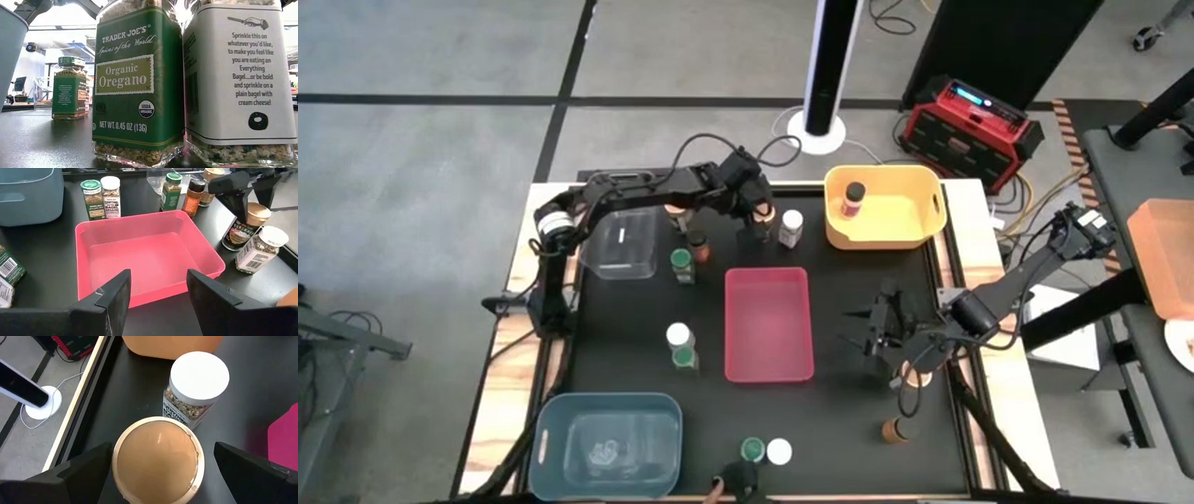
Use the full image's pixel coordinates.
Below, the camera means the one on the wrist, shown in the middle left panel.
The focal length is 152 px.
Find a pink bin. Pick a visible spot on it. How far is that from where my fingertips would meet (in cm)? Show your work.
Where the fingertips would meet: at (162, 276), depth ≈ 10.9 cm
Pink bin: at (145, 257), depth ≈ 35.6 cm
Forward = object depth - fingertip depth = 35.6 - 10.9 = 24.7 cm
Right of the fingertips ≈ -1.8 cm
Down from the fingertips ≈ -0.4 cm
Distance = √(forward² + right² + down²) = √(24.7² + (-1.8)² + (-0.4)²) = 24.8 cm
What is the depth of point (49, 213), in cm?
37.7
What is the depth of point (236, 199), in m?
0.30
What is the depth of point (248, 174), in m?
0.27
